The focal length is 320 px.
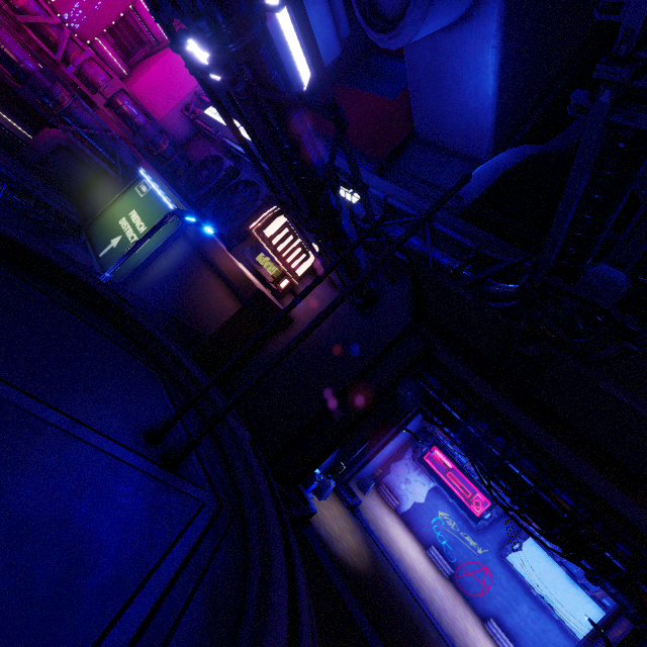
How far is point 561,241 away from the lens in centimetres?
630

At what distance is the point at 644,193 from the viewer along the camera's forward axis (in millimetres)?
4426

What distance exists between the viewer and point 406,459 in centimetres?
3103

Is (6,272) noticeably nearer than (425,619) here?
Yes

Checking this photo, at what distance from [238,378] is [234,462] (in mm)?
14152

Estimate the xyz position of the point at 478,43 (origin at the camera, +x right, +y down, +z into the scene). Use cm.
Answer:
(865, -1558, 1803)

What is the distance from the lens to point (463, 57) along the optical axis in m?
19.2

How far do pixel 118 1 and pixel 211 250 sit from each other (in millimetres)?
24684

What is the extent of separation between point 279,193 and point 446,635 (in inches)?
901

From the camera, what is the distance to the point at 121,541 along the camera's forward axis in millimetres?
1446

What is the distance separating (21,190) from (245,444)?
80.7ft

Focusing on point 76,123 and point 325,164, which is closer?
point 325,164

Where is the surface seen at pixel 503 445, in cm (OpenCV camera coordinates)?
(807, 545, 1446)

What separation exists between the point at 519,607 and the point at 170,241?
3494cm

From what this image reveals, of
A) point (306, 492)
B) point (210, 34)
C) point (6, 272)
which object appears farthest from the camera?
point (306, 492)

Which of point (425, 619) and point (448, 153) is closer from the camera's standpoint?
point (425, 619)

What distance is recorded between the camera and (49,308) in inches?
91.7

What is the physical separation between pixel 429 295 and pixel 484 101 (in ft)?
54.5

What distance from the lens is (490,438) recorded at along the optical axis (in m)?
14.7

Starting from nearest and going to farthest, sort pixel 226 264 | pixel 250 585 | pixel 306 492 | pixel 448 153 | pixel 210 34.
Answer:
1. pixel 250 585
2. pixel 210 34
3. pixel 226 264
4. pixel 306 492
5. pixel 448 153

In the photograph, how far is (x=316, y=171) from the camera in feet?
28.9

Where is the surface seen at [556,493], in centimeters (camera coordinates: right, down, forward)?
(947, 692, 1314)

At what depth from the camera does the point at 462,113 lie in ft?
73.1
